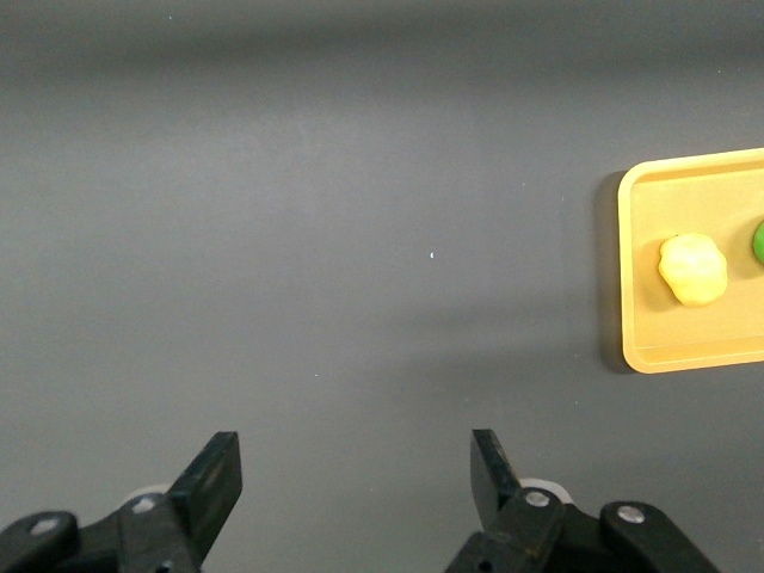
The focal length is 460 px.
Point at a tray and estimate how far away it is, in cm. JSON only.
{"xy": [685, 355], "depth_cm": 59.4}
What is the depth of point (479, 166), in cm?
57.4
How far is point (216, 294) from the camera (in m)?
0.597
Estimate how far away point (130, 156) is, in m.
0.572
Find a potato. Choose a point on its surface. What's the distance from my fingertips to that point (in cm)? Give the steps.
Where the fingertips would meet: at (356, 466), depth: about 16.4 cm
Potato: at (692, 269), depth: about 54.1 cm
Forward = object depth - fingertip depth = 54.1 - 16.4 = 37.7 cm
Right of the fingertips: about 37.3 cm
Down from the fingertips: about -8.9 cm
Distance = sqrt(forward^2 + right^2 + down^2) = sqrt(37.7^2 + 37.3^2 + (-8.9)^2) = 53.8 cm
